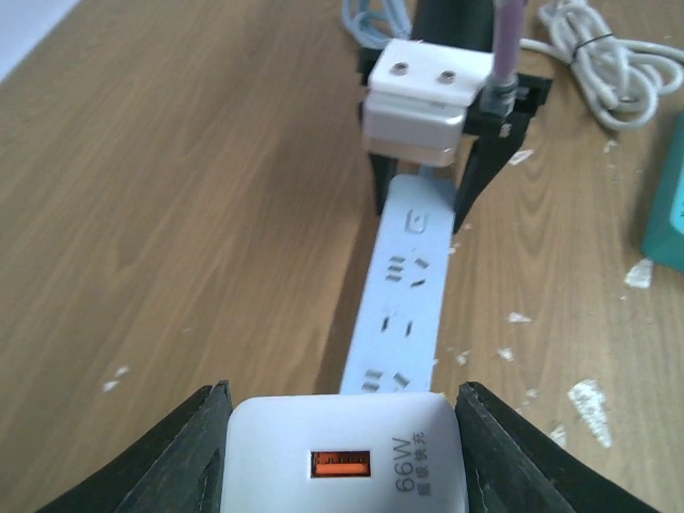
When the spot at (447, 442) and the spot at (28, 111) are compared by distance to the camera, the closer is the spot at (447, 442).
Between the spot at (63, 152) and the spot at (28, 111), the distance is 78 millimeters.
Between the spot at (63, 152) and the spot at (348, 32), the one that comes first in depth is the spot at (63, 152).
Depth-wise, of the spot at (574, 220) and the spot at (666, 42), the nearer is the spot at (574, 220).
